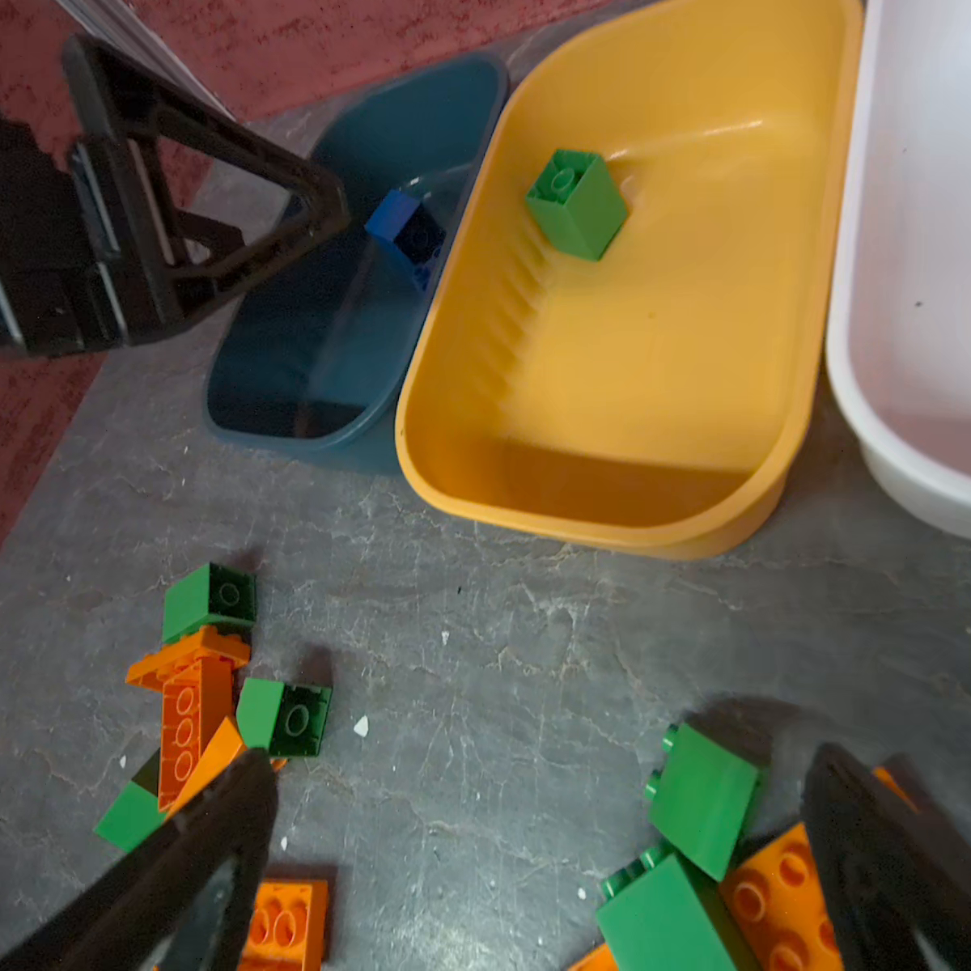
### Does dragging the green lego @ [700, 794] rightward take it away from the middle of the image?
Yes.

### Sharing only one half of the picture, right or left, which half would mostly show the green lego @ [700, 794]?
Right.

